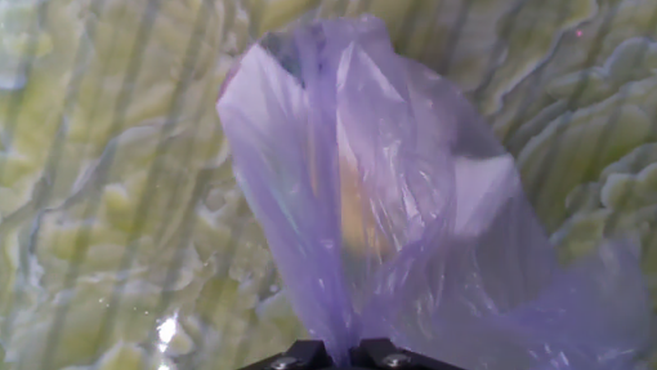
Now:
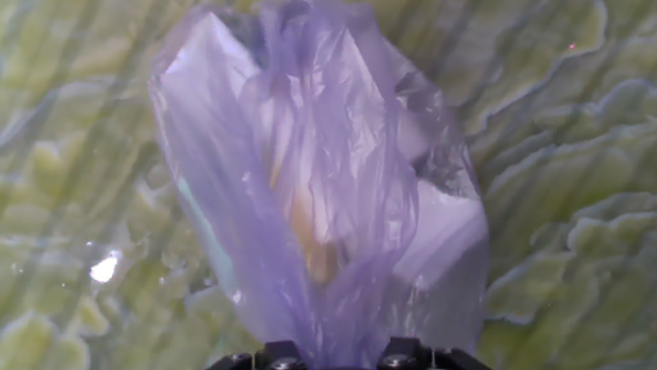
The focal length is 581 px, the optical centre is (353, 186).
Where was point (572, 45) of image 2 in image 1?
[568, 18]
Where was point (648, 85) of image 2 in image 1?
[647, 41]
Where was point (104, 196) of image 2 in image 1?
[171, 225]
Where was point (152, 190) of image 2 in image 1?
[212, 212]
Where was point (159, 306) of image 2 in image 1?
[234, 317]
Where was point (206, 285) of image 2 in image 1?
[273, 291]
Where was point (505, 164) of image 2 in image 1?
[527, 136]
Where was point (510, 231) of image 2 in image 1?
[544, 198]
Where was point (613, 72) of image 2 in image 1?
[612, 34]
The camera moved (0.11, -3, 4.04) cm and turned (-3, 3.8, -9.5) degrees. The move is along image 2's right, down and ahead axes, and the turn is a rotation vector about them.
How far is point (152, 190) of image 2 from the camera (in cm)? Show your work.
Match in image 1: (212, 212)
Lens distortion: small
With the camera's turn undone = (212, 212) rotated by (3, -3.8, 9.5) degrees = (171, 155)
Shift in y = 155 - 190 = -35 px
Pixels from centre = 155 - 186 = -31 px
Depth = (focal length × move down - pixels from centre × move ahead) / shift = (581 × (-3) - (-31) × 4.04) / (-35) = (-1743 - (-125.24)) / (-35) = -1617.76 / (-35) = 46.2 cm
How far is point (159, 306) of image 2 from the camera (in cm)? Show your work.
Match in image 1: (234, 317)
Lens distortion: small
With the camera's turn undone = (234, 317) rotated by (3, -3.8, 9.5) degrees = (177, 263)
Shift in y = 263 - 306 = -43 px
Pixels from centre = 263 - 186 = 77 px
Depth = (focal length × move down - pixels from centre × move ahead) / shift = (581 × (-3) - 77 × 4.04) / (-43) = (-1743 - 311.08) / (-43) = -2054.08 / (-43) = 47.8 cm
